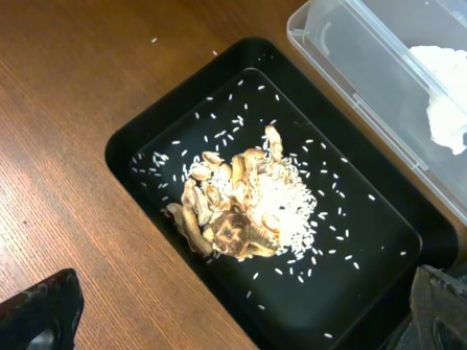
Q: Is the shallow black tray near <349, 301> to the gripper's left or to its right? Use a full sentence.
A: The side of the gripper that the shallow black tray near <349, 301> is on is the right.
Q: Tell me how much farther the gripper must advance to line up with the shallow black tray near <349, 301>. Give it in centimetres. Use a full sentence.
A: The remaining forward travel before the fingers are even with the shallow black tray near <349, 301> is 15.0 cm.
